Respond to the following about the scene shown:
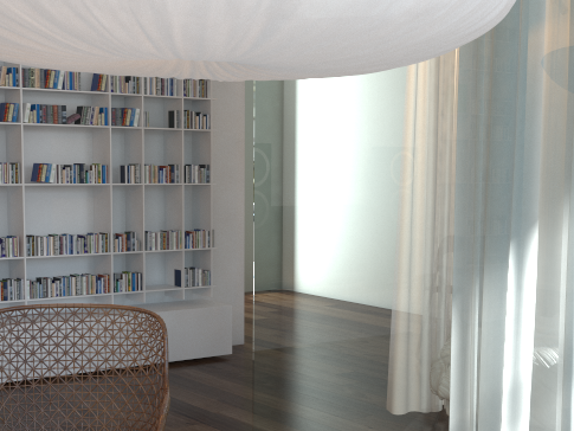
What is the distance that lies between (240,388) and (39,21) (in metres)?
3.92

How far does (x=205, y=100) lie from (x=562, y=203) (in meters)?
3.83

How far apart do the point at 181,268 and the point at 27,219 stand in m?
0.95

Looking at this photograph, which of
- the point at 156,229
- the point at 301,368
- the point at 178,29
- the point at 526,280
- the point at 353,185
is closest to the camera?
the point at 178,29

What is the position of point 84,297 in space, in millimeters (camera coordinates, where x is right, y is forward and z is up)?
(-1198, 6330, -494)

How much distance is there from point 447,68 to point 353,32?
4.77 feet

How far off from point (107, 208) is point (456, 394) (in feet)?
10.8

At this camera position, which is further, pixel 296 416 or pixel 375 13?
pixel 296 416

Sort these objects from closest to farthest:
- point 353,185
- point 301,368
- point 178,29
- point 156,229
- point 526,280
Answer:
point 178,29
point 526,280
point 353,185
point 301,368
point 156,229

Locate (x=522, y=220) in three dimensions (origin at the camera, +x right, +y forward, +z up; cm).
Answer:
(71, 314, -2)

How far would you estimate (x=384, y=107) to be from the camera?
365 cm

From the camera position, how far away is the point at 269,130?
13.9 feet

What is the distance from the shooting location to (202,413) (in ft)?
16.7

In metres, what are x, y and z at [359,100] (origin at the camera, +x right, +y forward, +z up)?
(0.26, 3.76, 0.41)

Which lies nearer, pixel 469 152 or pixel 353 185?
pixel 469 152

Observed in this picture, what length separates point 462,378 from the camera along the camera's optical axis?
3.36 metres

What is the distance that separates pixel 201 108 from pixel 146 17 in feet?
15.5

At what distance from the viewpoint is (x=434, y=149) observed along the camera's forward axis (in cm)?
344

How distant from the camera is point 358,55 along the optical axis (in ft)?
7.12

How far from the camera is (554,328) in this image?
3041 mm

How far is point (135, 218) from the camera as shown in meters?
6.35

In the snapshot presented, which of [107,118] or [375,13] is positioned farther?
[107,118]

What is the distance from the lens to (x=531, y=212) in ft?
10.2
